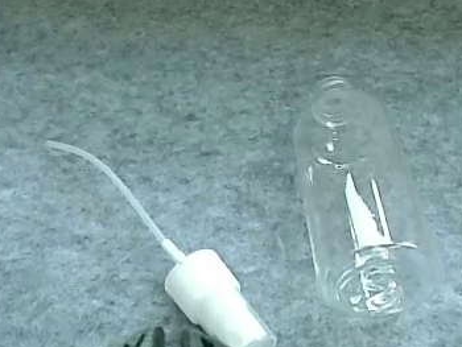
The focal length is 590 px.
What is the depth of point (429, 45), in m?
0.325
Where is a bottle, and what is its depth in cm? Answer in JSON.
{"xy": [375, 261], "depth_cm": 23.3}
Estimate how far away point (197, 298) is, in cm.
20.5
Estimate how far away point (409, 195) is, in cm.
25.5
